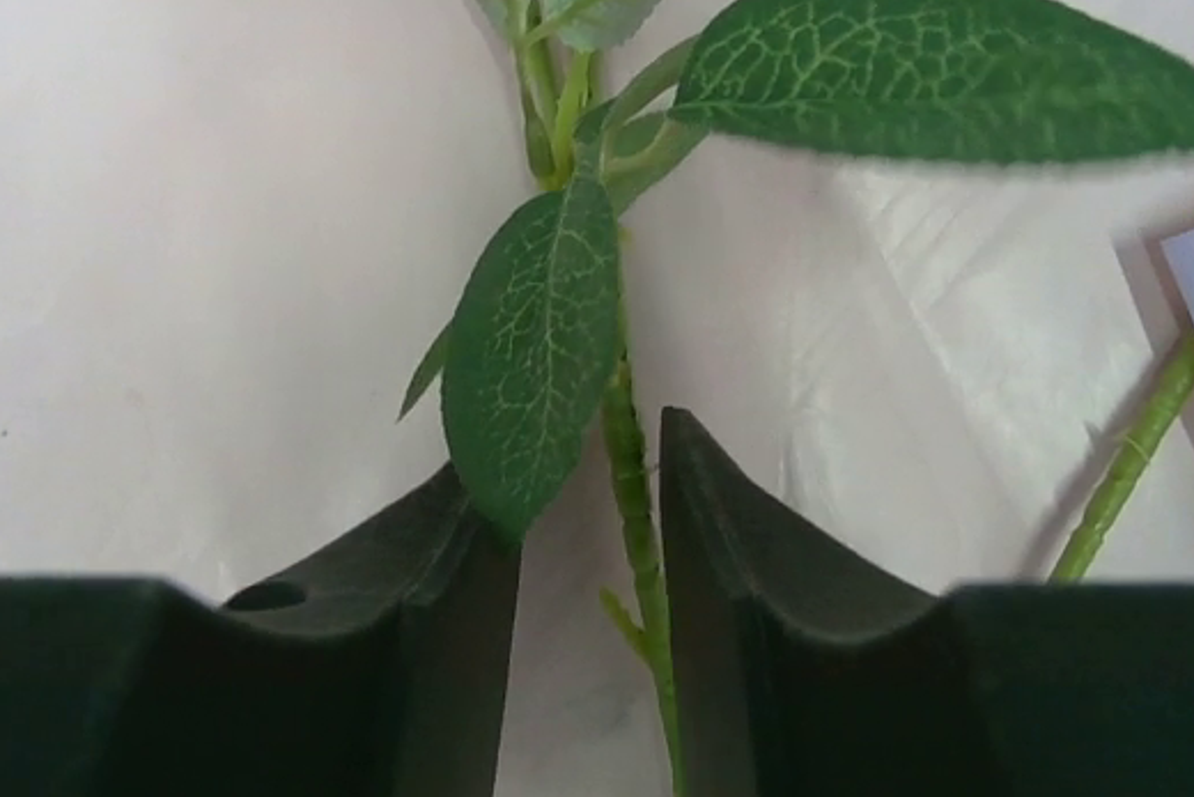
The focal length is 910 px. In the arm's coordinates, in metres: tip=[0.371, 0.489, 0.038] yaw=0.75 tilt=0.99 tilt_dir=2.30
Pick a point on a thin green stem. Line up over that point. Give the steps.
Thin green stem: pixel (1183, 370)
Going straight down, the gripper lands at: (591, 427)
Error right in the picture ≈ 0.105 m
Error up in the picture ≈ 0.010 m
Picture right, in the arm's axes = (cos(yaw), sin(yaw)) = (cos(0.75), sin(0.75)) = (0.732, 0.682)
Picture up, in the arm's axes = (-sin(yaw), cos(yaw)) = (-0.682, 0.732)
Move = error right × picture right + error up × picture up = 0.105 × (0.732, 0.682) + 0.010 × (-0.682, 0.732) = (0.070, 0.079) m
Goal = tip + move = (0.371, 0.489) + (0.070, 0.079) = (0.441, 0.568) m
Distance to move = √(0.070² + 0.079²) = 0.106 m
Lined up before moving (within 0.02 m)? 0.106 ≥ 0.02, so no
